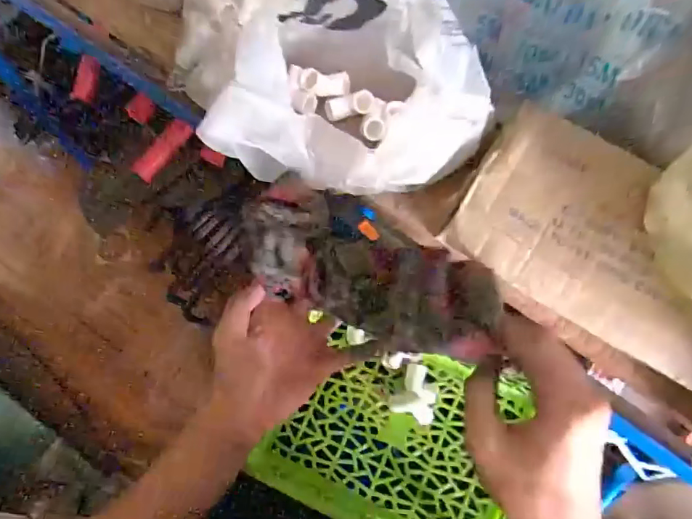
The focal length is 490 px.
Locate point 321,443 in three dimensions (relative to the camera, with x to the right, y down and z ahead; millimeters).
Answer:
(-28, 206, 522)

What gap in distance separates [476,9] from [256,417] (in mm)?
385

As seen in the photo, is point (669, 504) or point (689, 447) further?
point (669, 504)

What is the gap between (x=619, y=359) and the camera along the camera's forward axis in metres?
0.437

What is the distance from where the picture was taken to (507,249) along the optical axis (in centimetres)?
40.0

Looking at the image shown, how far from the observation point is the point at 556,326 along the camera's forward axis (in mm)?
448

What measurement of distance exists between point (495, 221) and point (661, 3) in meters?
0.179

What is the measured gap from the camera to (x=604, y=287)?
0.393 m

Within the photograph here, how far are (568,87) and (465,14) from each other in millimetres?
103

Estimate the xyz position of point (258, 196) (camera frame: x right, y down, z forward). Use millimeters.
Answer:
(-72, -49, 396)

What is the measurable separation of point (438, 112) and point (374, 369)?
29.3 centimetres

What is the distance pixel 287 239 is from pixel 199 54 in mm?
211

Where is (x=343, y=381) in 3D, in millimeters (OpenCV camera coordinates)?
(-4, 141, 547)

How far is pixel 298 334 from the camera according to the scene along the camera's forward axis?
43.4cm

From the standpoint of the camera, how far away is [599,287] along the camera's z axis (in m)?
0.393

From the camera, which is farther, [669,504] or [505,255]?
[669,504]

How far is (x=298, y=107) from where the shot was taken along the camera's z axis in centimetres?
47.7

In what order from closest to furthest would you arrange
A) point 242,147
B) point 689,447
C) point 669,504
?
point 242,147, point 689,447, point 669,504

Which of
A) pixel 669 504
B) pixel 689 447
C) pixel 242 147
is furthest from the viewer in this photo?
pixel 669 504

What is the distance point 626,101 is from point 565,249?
0.126m

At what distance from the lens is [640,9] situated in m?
0.390

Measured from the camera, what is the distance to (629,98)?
42.3cm

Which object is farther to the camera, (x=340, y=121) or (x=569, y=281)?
(x=340, y=121)
